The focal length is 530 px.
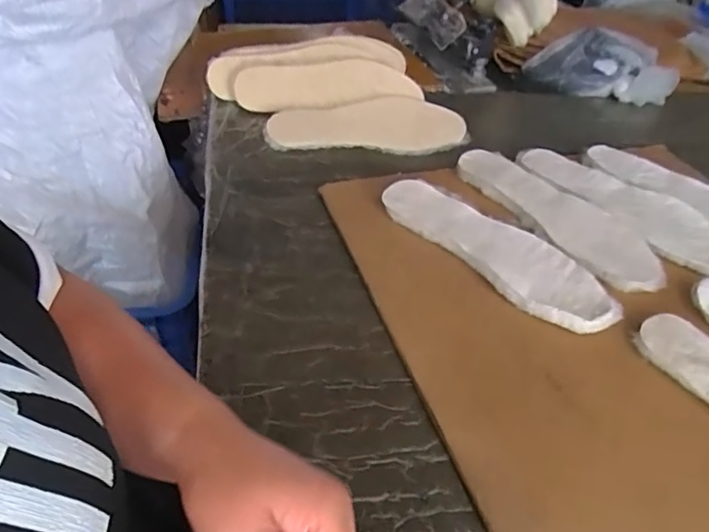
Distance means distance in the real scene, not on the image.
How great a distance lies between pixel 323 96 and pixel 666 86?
0.563 metres

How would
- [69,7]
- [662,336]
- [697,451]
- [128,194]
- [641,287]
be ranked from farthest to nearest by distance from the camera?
[128,194]
[69,7]
[641,287]
[662,336]
[697,451]

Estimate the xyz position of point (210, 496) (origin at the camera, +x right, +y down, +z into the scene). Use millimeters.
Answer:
(-70, 111, 259)

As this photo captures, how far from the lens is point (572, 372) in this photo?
1.588 feet

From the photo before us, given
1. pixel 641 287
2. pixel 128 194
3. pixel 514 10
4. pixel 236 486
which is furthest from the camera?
pixel 514 10

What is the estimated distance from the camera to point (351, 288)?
0.559m

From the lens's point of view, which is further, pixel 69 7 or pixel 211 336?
pixel 69 7

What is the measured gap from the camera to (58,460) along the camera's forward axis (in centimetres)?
23.1

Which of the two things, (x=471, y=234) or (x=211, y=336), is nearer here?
(x=211, y=336)

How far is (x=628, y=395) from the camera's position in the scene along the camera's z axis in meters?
0.472

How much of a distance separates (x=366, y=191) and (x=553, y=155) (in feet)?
0.904

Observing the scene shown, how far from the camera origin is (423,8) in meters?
1.021

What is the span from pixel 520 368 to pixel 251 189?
37.8cm

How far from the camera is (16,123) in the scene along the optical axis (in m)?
0.684

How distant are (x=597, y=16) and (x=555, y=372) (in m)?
1.020

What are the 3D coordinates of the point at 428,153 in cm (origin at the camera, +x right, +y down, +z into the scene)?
(10.4, -15.9, 75.4)

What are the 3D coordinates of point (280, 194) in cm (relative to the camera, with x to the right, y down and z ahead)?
(-9.2, -8.8, 66.5)

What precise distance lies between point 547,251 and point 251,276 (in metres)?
0.321

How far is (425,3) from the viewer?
1.026 meters

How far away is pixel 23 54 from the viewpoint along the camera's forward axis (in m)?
0.659

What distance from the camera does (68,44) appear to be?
0.670 m

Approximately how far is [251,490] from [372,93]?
64.6cm

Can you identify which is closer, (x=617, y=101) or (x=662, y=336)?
(x=662, y=336)
